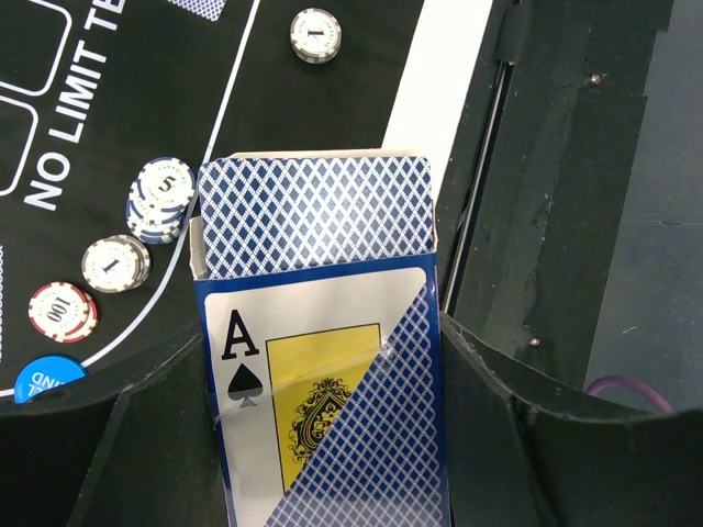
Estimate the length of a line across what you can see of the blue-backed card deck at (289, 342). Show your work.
True size ≈ 6.2 cm
Opposite edges: (207, 347), (438, 335)
Apparent size = √((438 - 207)² + (347 - 335)²) = 231 px
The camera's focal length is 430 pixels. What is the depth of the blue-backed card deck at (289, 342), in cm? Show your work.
Depth = focal length × true size / apparent size = 430 × 6.2 / 231 = 11.5 cm
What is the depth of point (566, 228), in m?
0.38
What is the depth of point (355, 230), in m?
0.12
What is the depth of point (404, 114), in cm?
36.2
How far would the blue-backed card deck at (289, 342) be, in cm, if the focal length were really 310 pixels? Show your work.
Depth = focal length × true size / apparent size = 310 × 6.2 / 231 = 8.3 cm
